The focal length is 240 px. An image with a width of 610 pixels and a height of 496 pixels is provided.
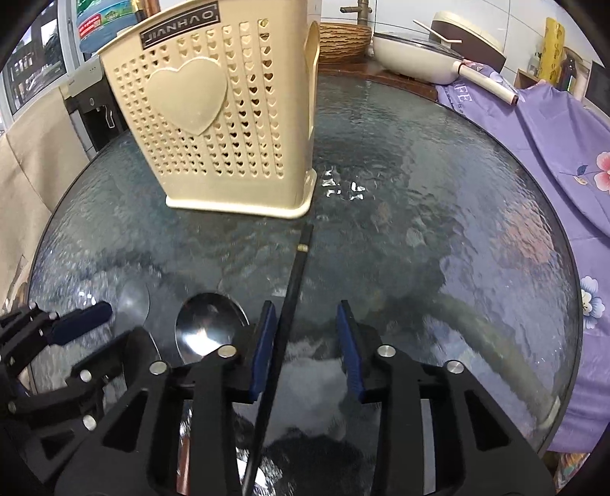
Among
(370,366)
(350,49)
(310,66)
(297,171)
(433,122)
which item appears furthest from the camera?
(350,49)

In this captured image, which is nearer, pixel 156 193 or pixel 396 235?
pixel 396 235

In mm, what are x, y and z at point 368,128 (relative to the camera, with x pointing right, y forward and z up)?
(81, 267, 151)

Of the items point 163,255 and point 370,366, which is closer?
point 370,366

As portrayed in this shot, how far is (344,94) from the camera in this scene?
0.357 metres

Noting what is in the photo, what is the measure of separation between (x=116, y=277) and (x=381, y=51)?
0.748m

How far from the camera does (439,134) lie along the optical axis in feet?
0.895

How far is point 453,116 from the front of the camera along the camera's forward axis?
1.091ft

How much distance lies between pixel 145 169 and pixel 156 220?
11.6cm

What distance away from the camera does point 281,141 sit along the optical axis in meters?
0.121

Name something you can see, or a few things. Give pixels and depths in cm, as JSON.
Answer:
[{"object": "black chopstick", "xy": [293, 282], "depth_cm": 14.3}]

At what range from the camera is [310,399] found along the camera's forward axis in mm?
102

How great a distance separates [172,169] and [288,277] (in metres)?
0.121

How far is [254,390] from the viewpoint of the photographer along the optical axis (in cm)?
6.5

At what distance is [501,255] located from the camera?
0.150 m

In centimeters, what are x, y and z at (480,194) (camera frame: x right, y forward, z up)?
(18.7, 19.5, 5.5)

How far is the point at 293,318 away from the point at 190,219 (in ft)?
0.390

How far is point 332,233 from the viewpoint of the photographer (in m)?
0.165
